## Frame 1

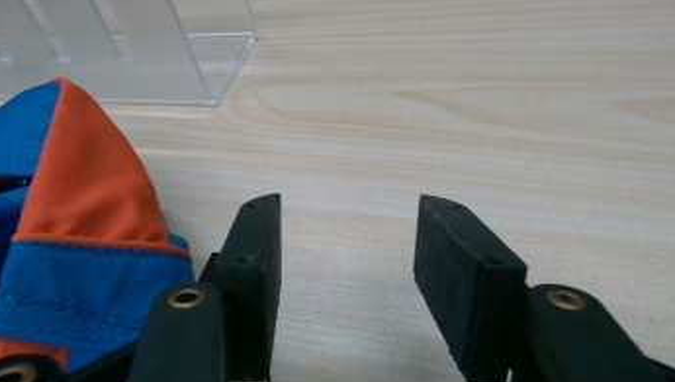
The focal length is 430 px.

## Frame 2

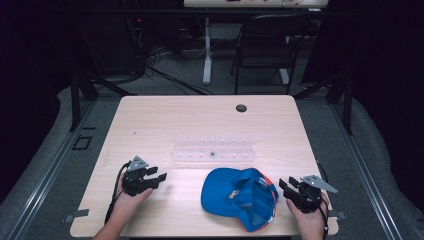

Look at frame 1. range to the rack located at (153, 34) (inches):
7.1
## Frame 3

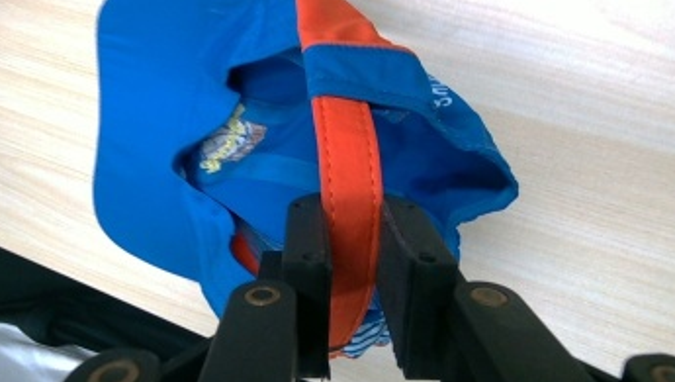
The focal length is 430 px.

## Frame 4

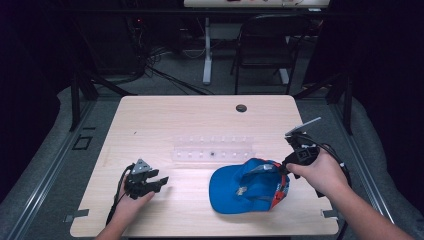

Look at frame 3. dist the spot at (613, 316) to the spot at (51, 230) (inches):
14.6
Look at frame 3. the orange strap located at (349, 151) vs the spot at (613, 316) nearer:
orange strap located at (349, 151)
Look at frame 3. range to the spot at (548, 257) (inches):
9.2
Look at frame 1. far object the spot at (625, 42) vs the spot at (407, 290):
spot at (625, 42)
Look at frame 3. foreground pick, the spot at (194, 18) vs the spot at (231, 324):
spot at (231, 324)
